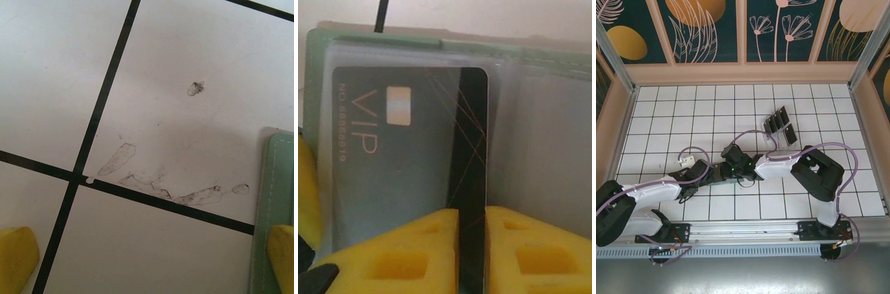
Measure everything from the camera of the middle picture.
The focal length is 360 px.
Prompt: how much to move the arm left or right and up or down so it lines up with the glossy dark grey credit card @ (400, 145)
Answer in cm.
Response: Left 2.0 centimetres and up 1.4 centimetres.

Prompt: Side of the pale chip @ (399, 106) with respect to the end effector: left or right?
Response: Left.

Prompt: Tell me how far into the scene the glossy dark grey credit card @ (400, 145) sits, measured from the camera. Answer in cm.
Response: 10.2 centimetres.

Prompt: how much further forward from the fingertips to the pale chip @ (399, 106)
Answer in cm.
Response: 2.2 centimetres.

